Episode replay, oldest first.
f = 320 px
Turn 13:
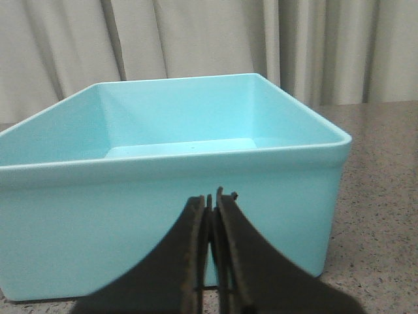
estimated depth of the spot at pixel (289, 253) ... 21.0 centimeters
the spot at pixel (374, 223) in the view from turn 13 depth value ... 27.8 centimeters
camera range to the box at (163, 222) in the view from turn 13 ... 19.6 centimeters
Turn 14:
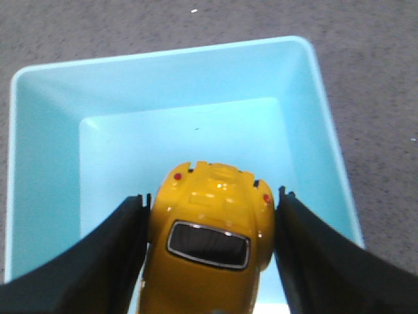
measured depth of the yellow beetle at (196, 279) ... 9.5 centimeters
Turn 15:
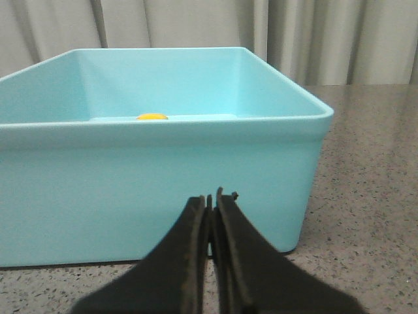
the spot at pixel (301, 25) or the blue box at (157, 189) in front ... the blue box at (157, 189)
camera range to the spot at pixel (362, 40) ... 68.2 centimeters
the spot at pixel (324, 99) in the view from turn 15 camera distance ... 58.0 centimeters
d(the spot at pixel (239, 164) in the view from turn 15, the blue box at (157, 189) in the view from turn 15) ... 5.1 centimeters
